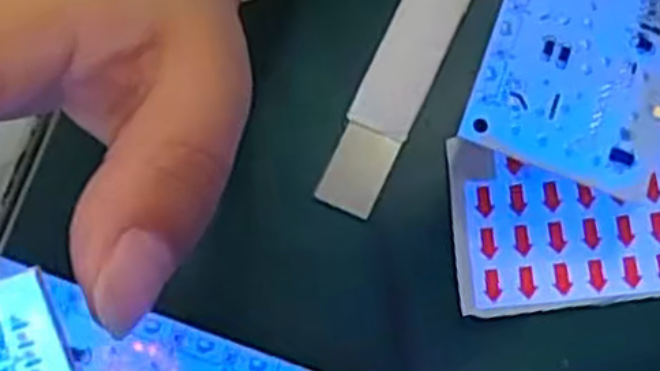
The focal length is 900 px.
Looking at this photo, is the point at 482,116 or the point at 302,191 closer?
the point at 482,116

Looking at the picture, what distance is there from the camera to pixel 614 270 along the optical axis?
255 mm

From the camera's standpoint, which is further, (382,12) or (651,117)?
(382,12)

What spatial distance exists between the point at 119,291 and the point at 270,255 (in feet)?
0.417

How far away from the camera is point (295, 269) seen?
10.42 inches

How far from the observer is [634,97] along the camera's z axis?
0.247 meters

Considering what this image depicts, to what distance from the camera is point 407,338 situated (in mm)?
257

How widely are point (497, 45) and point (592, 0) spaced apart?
0.107ft

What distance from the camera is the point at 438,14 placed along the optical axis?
0.274m

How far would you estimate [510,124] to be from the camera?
0.801 feet

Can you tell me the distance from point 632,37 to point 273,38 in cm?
10.7

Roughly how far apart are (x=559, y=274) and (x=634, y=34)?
2.87 inches

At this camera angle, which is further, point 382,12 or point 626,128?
point 382,12

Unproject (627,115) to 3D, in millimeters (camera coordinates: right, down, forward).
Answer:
(84, -20, 246)

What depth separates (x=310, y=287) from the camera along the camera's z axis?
263mm

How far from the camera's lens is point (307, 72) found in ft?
0.905

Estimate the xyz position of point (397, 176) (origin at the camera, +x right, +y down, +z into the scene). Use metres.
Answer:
(0.020, -0.003, 0.268)

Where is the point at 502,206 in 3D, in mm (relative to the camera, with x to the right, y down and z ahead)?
(51, 6, 262)

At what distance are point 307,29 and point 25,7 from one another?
136 millimetres

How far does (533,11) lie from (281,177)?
89mm

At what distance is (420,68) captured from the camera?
0.888 feet
